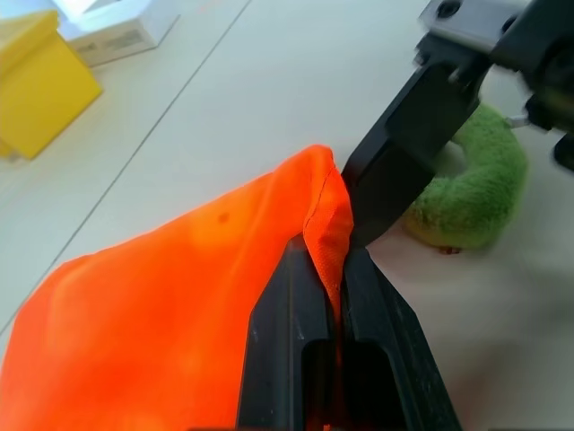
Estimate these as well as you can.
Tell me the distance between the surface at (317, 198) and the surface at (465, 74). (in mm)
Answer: Roughly 64 millimetres.
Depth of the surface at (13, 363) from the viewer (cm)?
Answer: Approximately 14.7 centimetres.
